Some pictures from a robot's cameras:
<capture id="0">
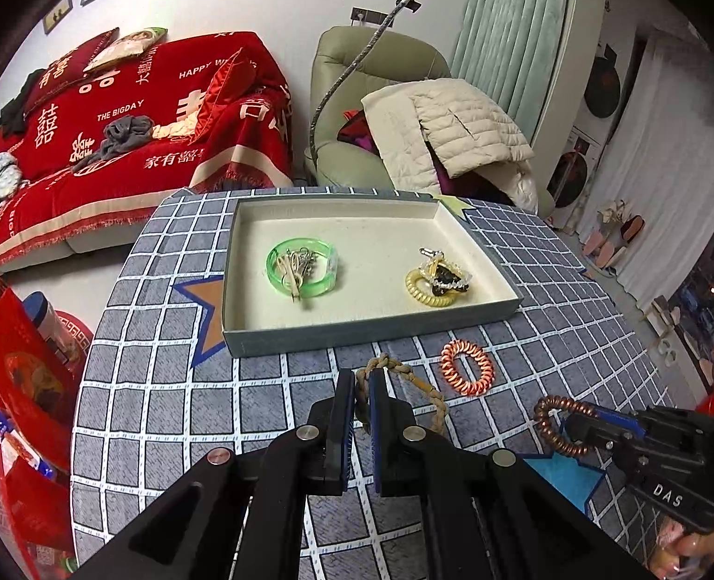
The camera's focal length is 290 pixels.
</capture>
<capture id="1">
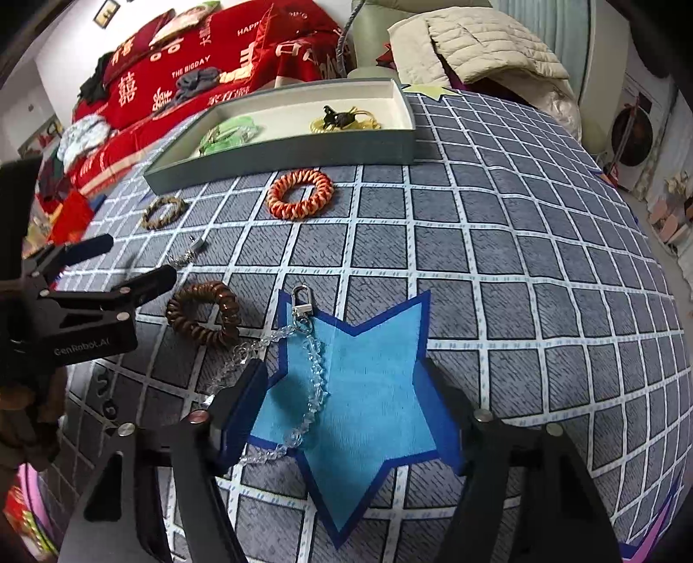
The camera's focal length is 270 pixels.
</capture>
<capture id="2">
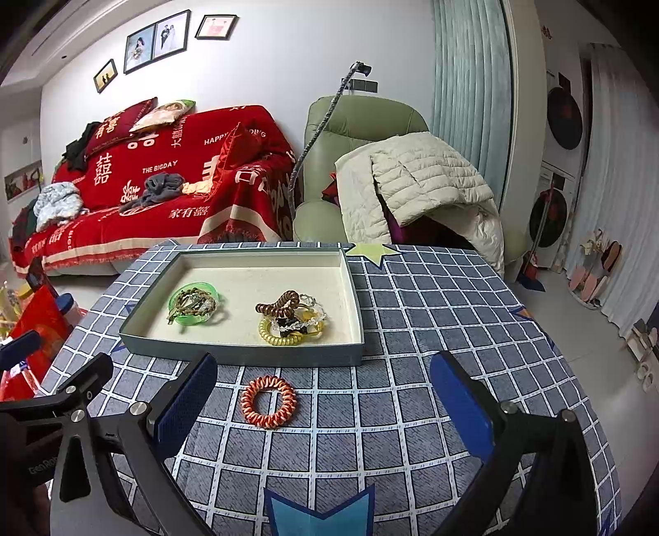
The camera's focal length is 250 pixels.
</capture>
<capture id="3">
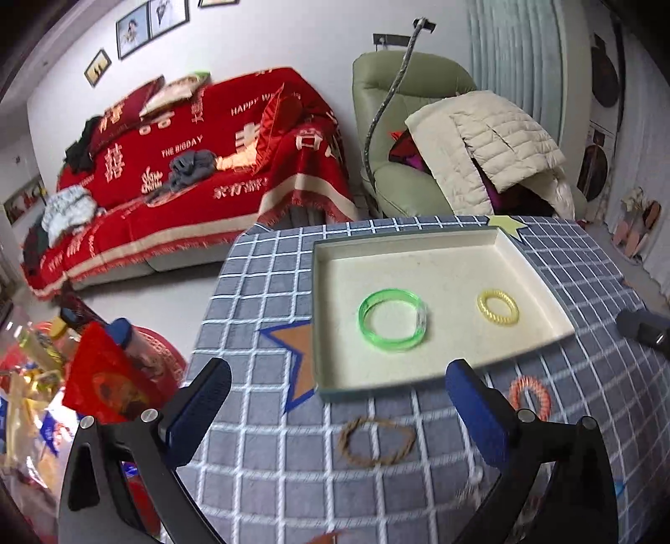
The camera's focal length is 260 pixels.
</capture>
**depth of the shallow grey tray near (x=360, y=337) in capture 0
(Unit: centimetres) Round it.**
About 23 centimeters from the camera.

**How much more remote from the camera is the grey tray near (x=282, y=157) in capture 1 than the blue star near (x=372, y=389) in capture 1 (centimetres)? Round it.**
Around 9 centimeters deeper.

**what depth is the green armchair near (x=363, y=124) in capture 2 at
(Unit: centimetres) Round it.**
About 113 centimeters.

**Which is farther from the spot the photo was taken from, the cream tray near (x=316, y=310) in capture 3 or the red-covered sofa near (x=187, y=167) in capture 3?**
The more distant is the red-covered sofa.

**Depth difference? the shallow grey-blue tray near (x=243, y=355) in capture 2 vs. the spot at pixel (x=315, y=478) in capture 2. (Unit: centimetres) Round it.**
The shallow grey-blue tray near (x=243, y=355) in capture 2 is farther by 8 centimeters.

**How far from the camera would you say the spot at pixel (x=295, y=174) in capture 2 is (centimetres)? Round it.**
Around 82 centimeters.

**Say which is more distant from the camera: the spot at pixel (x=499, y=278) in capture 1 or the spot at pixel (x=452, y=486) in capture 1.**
The spot at pixel (x=499, y=278) in capture 1 is farther.

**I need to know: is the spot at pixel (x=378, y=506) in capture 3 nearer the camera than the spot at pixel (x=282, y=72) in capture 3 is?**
yes

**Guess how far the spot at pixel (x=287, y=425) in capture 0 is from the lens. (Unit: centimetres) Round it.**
18 centimeters, roughly.

